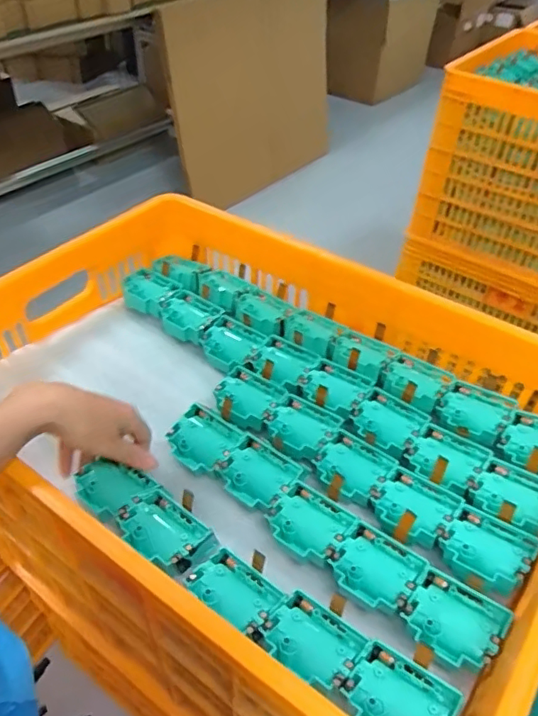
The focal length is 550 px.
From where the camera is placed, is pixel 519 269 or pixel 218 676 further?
pixel 519 269

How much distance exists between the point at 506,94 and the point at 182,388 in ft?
3.321

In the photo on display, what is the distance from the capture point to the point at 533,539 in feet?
1.635

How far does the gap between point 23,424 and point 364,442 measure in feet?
1.134

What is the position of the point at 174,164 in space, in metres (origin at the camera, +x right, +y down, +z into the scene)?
(-0.475, -0.942, 2.800)

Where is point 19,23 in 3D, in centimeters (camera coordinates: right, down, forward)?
(-68.5, -90.6, 156.4)

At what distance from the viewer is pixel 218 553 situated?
1.597 ft

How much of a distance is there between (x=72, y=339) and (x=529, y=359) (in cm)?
55.1

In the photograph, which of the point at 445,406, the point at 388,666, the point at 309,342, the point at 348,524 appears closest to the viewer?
the point at 388,666

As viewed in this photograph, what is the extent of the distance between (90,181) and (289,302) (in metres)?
2.206

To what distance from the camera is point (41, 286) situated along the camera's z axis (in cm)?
69.2

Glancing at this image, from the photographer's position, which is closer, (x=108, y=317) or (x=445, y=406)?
(x=445, y=406)

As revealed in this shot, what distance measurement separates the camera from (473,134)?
132.3 centimetres

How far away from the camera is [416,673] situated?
40.4 centimetres

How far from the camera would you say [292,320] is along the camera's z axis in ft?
2.435

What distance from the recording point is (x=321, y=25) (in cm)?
240.9

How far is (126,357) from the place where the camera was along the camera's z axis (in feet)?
2.320

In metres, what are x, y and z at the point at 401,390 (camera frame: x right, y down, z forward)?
(0.154, 0.040, 0.655)

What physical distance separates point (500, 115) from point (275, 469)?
3.480ft

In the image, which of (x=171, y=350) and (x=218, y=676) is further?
(x=171, y=350)

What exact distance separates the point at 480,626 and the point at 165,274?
1.914ft

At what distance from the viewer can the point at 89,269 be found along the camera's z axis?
29.71 inches

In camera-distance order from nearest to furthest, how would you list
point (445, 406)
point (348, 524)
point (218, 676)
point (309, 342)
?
point (218, 676)
point (348, 524)
point (445, 406)
point (309, 342)
